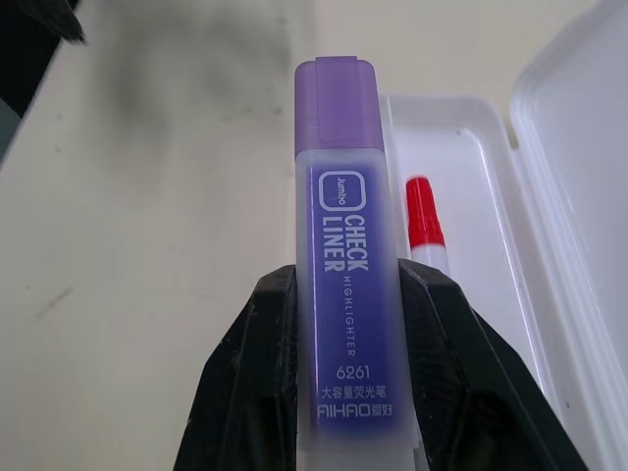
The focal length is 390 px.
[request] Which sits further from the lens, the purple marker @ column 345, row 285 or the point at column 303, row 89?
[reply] The point at column 303, row 89, it's more distant.
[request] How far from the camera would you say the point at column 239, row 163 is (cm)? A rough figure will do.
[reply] Roughly 18 centimetres.
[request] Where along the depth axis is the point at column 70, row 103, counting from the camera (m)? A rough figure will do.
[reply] That's 0.19 metres.
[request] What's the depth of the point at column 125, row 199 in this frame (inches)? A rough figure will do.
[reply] About 7 inches from the camera.
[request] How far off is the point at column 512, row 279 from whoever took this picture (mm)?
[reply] Around 155 millimetres.
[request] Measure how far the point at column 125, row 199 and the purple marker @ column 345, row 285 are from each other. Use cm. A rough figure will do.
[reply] My estimate is 12 centimetres.
